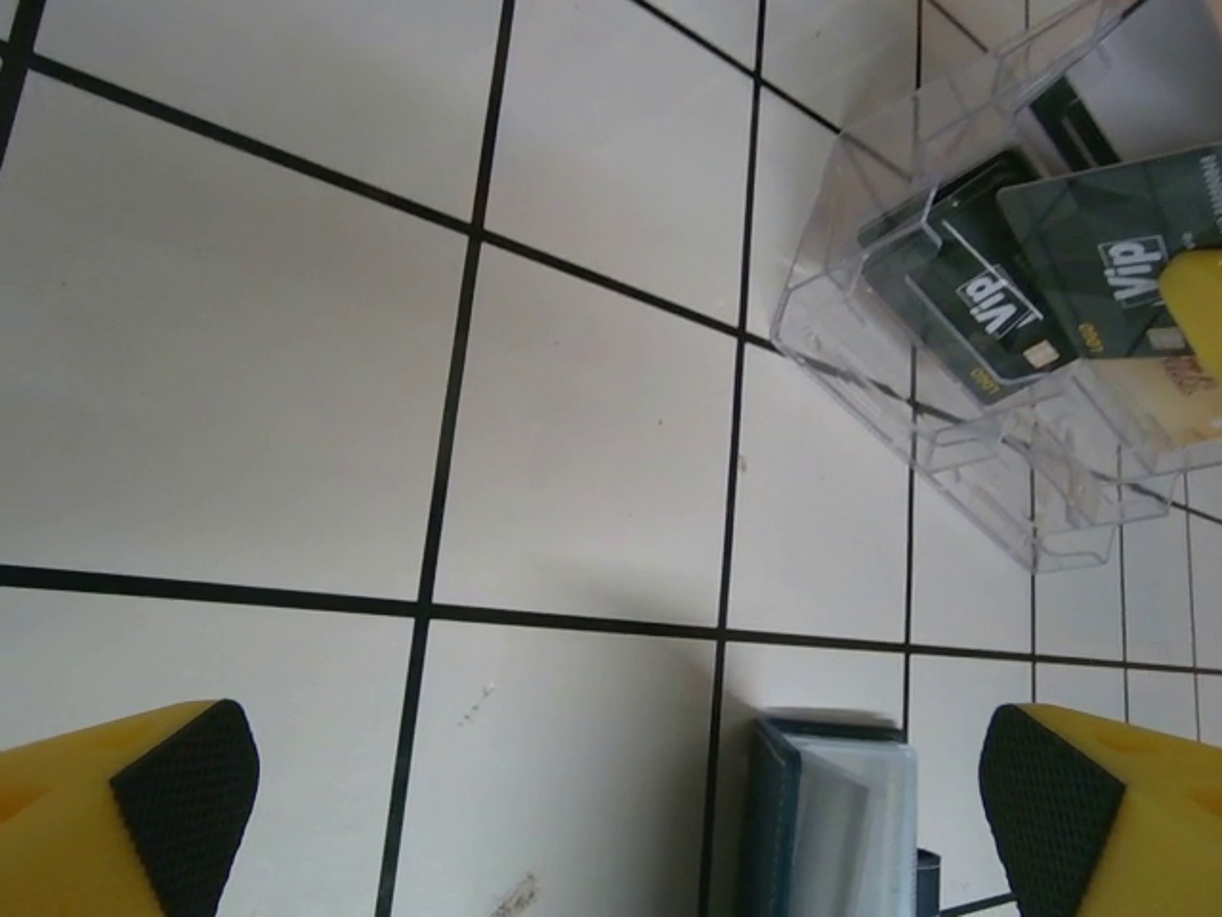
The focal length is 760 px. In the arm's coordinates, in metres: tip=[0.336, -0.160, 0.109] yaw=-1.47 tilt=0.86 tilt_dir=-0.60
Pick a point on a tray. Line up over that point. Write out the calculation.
Tray: pixel (860, 363)
Where the gripper would land: (354, 666)
Offset right in the image ≈ 0.187 m
Offset up in the image ≈ 0.103 m
Image right, in the arm's axes = (cos(yaw), sin(yaw)) = (cos(-1.47), sin(-1.47)) = (0.101, -0.995)
Image up, in the arm's axes = (-sin(yaw), cos(yaw)) = (0.995, 0.101)
Move = offset right · image right + offset up · image up = 0.187 · (0.101, -0.995) + 0.103 · (0.995, 0.101) = (0.121, -0.176) m
Target = tip + move = (0.336, -0.160) + (0.121, -0.176) = (0.457, -0.336) m
Distance to move = √(0.121² + (-0.176)²) = 0.214 m
Lined up already (within 0.02 m)? 0.214 ≥ 0.02, so no
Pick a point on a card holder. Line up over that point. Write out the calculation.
Card holder: pixel (841, 812)
Where the gripper would land: (354, 666)
Offset right in the image ≈ 0.148 m
Offset up in the image ≈ -0.053 m
Image right, in the arm's axes = (cos(yaw), sin(yaw)) = (cos(-1.47), sin(-1.47)) = (0.101, -0.995)
Image up, in the arm's axes = (-sin(yaw), cos(yaw)) = (0.995, 0.101)
Move = offset right · image right + offset up · image up = 0.148 · (0.101, -0.995) + (-0.053) · (0.995, 0.101) = (-0.038, -0.153) m
Target = tip + move = (0.336, -0.160) + (-0.038, -0.153) = (0.298, -0.313) m
Distance to move = √((-0.038)² + (-0.153)²) = 0.158 m
Lined up already (within 0.02 m)? 0.158 ≥ 0.02, so no
